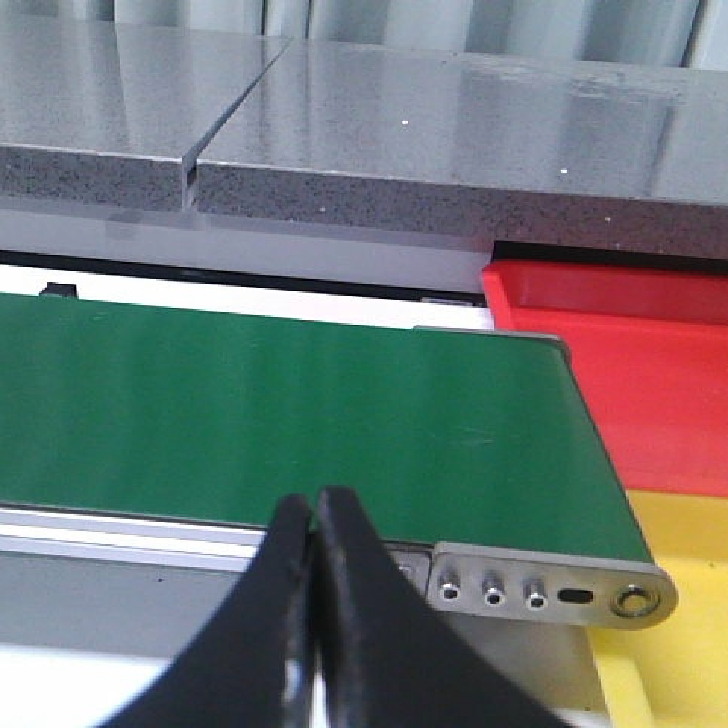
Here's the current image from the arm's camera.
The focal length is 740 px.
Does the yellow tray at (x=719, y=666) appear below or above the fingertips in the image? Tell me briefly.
In the image, the yellow tray at (x=719, y=666) is below the fingertips.

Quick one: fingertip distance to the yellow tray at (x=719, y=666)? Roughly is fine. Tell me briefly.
About 10 in.

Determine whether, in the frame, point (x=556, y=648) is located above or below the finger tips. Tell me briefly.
In the frame, point (x=556, y=648) is below the finger tips.

